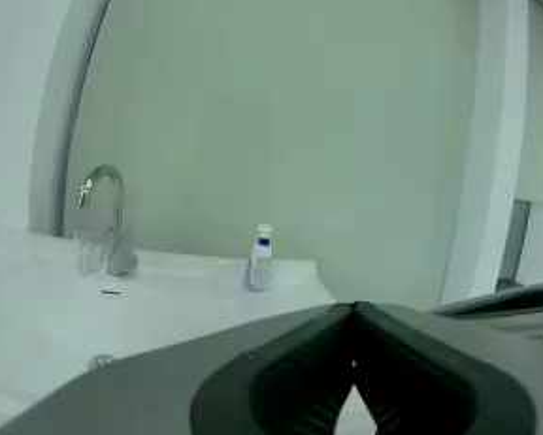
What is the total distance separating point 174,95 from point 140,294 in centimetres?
52.9

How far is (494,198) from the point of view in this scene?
93.8 centimetres

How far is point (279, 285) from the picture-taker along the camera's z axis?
74.2cm

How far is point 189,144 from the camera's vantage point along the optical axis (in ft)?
2.675

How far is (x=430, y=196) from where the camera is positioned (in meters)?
1.027

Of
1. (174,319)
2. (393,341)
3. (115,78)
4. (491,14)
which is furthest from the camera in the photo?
(491,14)

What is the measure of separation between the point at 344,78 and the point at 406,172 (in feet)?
1.409

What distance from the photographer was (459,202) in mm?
1067

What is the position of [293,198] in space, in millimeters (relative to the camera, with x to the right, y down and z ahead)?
(68, -60, 911)

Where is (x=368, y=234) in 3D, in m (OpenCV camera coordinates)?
(0.349, 0.068, 0.997)

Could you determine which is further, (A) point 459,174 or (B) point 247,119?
(A) point 459,174

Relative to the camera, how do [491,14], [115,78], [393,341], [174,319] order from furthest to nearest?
[491,14]
[115,78]
[174,319]
[393,341]

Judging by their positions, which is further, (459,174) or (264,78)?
(459,174)

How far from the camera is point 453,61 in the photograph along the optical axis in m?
0.918

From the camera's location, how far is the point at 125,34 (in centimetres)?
70.9

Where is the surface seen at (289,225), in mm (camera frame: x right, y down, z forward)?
(56, 25, 926)

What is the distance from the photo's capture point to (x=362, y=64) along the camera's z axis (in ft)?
2.809

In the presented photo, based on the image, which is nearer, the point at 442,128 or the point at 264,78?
the point at 264,78

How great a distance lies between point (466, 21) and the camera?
35.00 inches

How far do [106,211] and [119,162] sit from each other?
0.141 meters

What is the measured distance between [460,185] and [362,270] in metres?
0.591

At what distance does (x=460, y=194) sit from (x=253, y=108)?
0.952 metres

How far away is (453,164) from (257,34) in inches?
36.72
